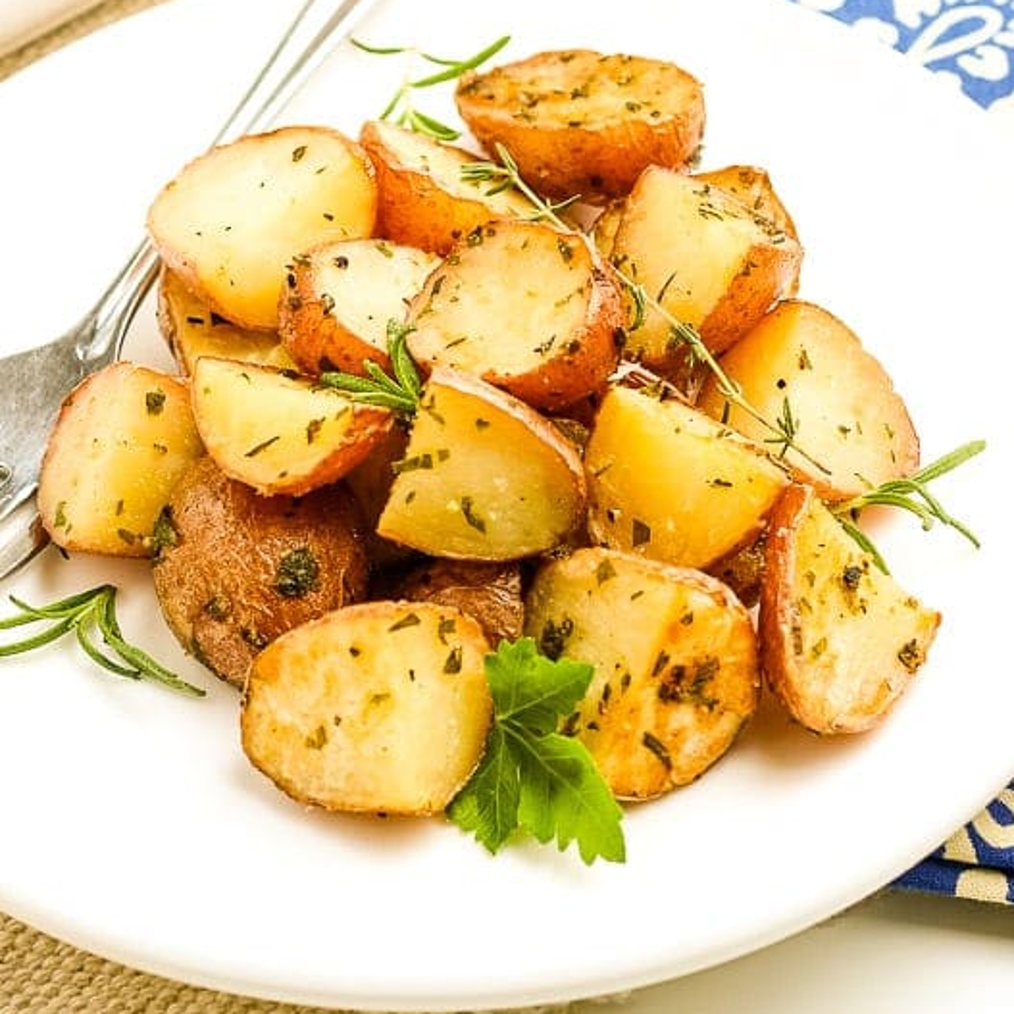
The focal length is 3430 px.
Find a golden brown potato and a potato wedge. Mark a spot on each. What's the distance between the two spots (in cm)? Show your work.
Golden brown potato: pixel (836, 620), depth: about 48.2 cm
Potato wedge: pixel (372, 709), depth: about 47.2 cm
Difference in the image plane: about 6.6 cm
Depth difference = 48.2 - 47.2 = 1.0 cm
Straight-line distance = sqrt(difference in the image plane^2 + depth difference^2) = sqrt(6.6^2 + 1.0^2) = 6.7 cm
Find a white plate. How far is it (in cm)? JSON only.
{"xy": [176, 770], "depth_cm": 49.5}
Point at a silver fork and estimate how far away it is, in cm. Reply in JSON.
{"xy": [47, 370], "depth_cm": 54.8}
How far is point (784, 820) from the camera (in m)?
0.477
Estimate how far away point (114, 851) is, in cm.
48.5
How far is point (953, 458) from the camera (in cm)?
50.8
